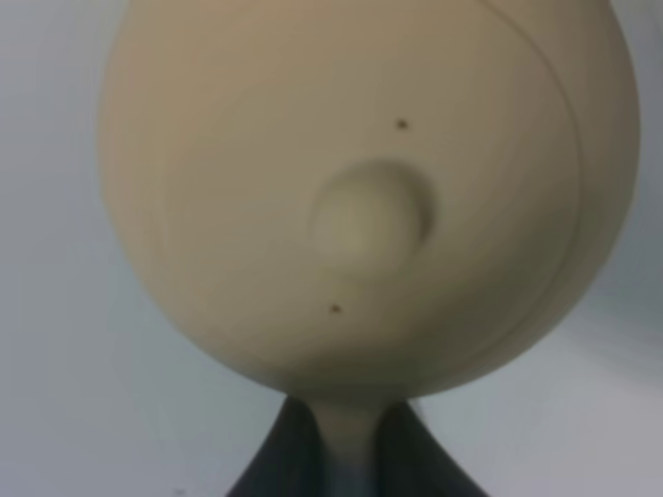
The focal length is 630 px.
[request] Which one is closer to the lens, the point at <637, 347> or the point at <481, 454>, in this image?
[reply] the point at <637, 347>
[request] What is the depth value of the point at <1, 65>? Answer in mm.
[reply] 165 mm
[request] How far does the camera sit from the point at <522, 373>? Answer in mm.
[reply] 195 mm
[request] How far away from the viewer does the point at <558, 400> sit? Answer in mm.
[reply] 189 mm
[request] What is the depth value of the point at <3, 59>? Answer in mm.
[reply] 164 mm
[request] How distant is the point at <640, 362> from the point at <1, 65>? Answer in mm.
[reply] 181 mm
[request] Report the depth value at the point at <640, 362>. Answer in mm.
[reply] 161 mm
